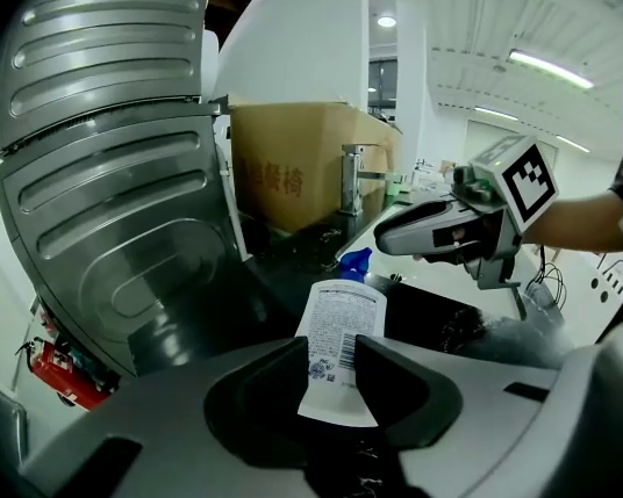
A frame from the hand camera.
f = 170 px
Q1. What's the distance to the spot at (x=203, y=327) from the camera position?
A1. 7.0 in

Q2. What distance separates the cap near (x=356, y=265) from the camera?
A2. 8.2 in

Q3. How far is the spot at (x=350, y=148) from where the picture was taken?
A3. 14.3 in

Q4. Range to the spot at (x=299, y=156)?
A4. 18.8 in

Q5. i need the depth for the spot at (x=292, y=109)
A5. 16.5 in

